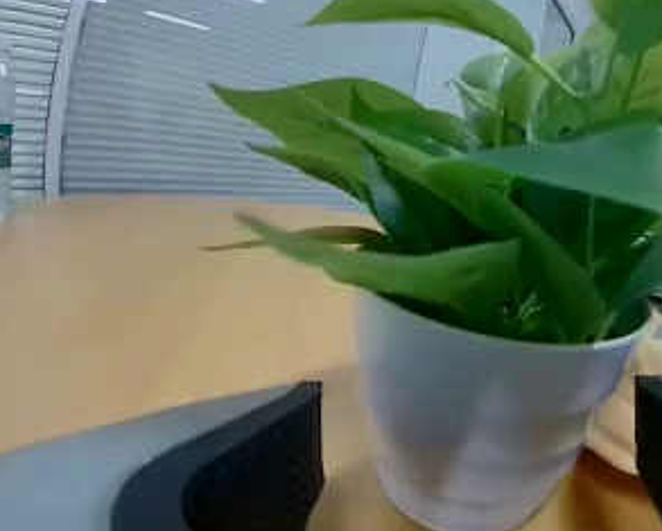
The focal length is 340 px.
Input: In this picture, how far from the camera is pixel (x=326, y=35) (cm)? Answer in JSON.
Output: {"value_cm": 96.4}
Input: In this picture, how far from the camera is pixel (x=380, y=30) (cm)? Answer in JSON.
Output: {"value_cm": 105.8}
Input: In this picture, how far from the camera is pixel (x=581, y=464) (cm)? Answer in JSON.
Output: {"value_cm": 13.6}
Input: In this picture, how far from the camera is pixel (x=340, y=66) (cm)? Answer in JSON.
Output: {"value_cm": 103.1}
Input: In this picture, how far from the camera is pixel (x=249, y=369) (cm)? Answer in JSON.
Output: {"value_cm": 23.0}
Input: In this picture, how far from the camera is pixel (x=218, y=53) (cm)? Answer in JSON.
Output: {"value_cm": 83.0}
